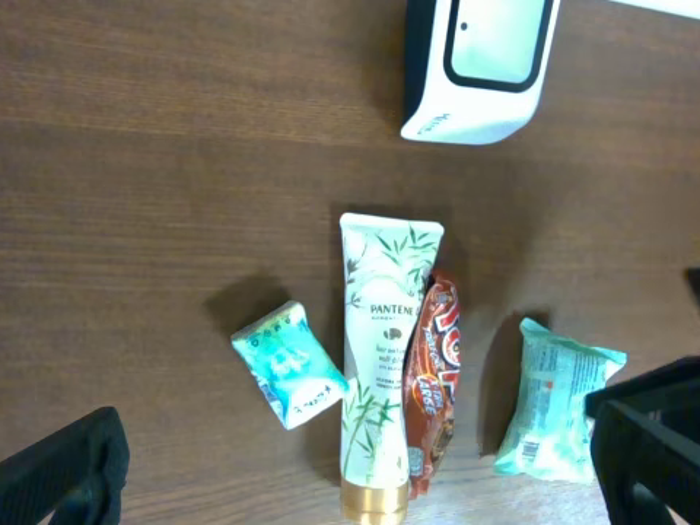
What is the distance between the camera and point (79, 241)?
307mm

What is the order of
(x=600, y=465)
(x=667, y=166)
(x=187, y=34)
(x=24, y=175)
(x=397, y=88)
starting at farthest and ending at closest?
1. (x=667, y=166)
2. (x=397, y=88)
3. (x=187, y=34)
4. (x=24, y=175)
5. (x=600, y=465)

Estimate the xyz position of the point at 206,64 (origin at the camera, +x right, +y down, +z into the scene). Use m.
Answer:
(-0.098, -0.136, 0.328)

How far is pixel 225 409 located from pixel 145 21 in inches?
10.57

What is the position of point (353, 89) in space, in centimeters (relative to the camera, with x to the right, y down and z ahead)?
(0.3, -13.0, 35.8)

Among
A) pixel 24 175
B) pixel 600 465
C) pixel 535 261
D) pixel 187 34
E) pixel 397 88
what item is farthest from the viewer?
pixel 535 261

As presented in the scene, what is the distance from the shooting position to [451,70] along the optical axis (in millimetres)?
305

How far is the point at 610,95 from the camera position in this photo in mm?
426

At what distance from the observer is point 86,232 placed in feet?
1.01

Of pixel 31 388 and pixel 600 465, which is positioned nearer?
pixel 600 465

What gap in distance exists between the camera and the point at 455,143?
15.04 inches

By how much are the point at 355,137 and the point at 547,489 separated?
0.35 meters

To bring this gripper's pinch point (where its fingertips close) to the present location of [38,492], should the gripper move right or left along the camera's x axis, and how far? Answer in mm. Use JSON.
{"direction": "left", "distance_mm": 50}

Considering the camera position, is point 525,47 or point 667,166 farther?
point 667,166

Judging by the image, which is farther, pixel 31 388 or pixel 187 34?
pixel 187 34

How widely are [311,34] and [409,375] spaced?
25.9 centimetres

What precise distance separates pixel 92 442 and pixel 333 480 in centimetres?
30.2

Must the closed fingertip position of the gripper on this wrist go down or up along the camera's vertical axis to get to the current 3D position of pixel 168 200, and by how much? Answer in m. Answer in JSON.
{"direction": "up", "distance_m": 0.076}

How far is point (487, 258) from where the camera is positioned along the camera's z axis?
0.39m

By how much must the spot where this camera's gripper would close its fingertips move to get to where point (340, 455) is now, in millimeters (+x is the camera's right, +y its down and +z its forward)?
(-8, 103, 239)

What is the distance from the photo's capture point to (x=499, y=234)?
39.5 centimetres

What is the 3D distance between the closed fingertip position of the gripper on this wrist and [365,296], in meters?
0.24

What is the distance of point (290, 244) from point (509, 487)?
280 millimetres

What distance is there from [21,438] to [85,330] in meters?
0.08

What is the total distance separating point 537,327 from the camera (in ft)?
1.29

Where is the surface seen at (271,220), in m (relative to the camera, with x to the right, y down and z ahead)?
(-0.055, -0.030, 0.342)

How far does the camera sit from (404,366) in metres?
0.33
